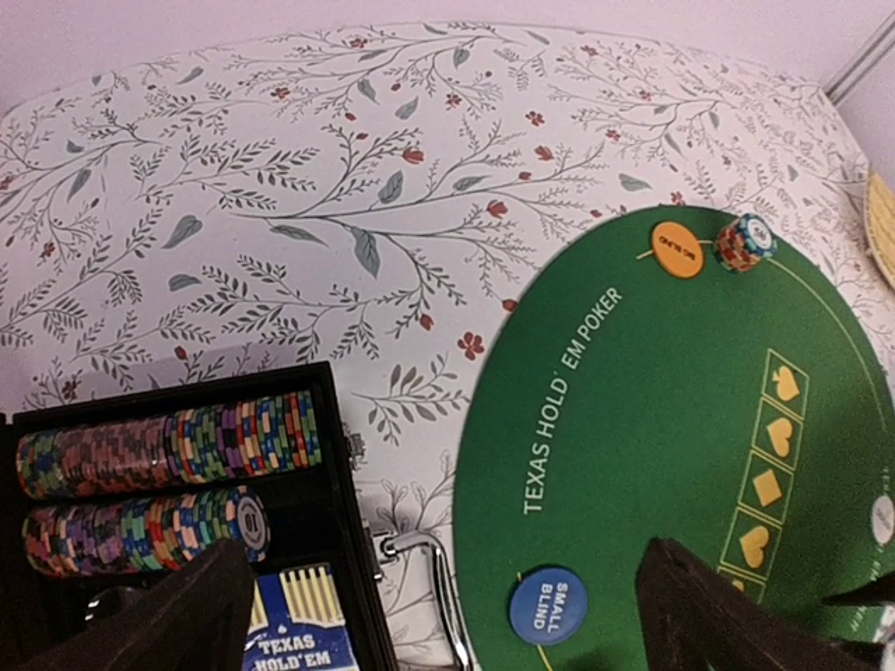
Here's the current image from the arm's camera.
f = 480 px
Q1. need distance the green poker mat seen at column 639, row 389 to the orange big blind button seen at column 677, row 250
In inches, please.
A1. 4.8

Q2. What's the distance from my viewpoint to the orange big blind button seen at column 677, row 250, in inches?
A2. 13.5

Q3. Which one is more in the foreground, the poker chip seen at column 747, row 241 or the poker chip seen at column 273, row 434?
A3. poker chip seen at column 273, row 434

